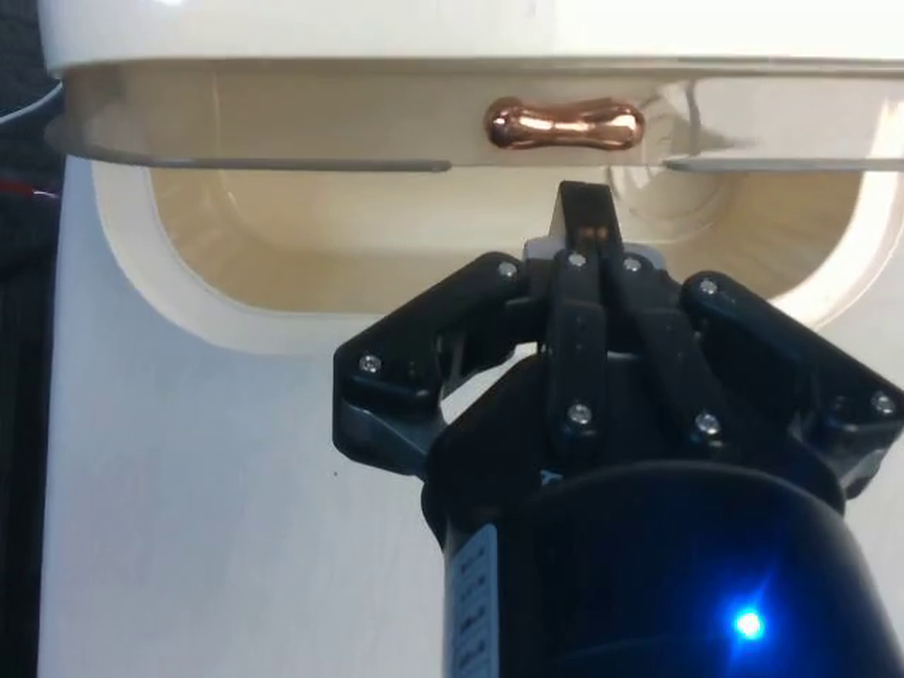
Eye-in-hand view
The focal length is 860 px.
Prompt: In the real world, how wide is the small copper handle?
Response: 1.1 cm.

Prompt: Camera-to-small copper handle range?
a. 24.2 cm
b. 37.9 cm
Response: a. 24.2 cm

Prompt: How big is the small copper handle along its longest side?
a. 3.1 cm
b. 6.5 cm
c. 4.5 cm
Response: c. 4.5 cm

